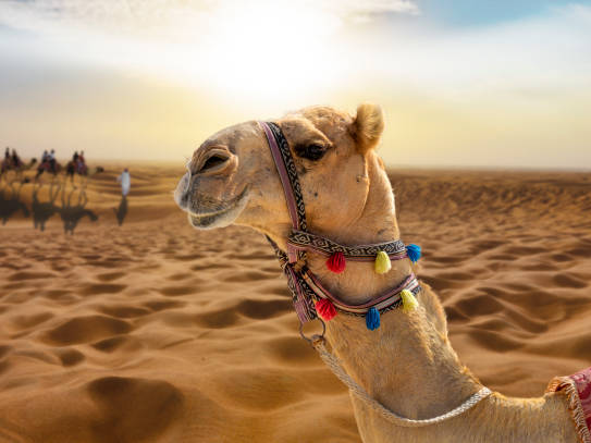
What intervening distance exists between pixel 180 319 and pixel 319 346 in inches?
154

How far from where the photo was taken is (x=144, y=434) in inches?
114

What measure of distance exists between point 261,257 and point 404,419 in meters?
7.83

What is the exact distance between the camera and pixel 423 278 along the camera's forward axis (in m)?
6.57

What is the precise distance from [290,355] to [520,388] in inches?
77.0

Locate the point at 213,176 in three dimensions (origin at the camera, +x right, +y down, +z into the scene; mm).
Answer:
(-244, -133, 1255)

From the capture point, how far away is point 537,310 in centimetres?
527

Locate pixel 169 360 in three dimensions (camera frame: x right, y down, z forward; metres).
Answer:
(-1.18, 1.30, 3.90)

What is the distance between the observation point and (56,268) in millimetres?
7877

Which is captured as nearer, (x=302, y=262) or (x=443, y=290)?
(x=302, y=262)

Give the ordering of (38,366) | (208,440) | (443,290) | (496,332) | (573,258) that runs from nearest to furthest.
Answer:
(208,440) < (38,366) < (496,332) < (443,290) < (573,258)

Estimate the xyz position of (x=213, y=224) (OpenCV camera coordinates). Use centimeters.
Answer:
(-24, 1, 126)

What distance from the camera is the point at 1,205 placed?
55.3 feet

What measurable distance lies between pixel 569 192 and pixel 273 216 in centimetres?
2567

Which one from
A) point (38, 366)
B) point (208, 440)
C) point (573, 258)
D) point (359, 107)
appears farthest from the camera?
point (573, 258)

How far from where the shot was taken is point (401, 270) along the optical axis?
1.46 metres

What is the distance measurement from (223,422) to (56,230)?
13357 mm

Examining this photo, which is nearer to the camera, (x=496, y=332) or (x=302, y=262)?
(x=302, y=262)

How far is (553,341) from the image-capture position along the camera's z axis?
4.20 meters

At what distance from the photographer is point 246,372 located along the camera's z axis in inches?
144

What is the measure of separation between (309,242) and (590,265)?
25.1ft

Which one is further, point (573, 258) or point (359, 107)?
point (573, 258)

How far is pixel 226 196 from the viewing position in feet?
4.12
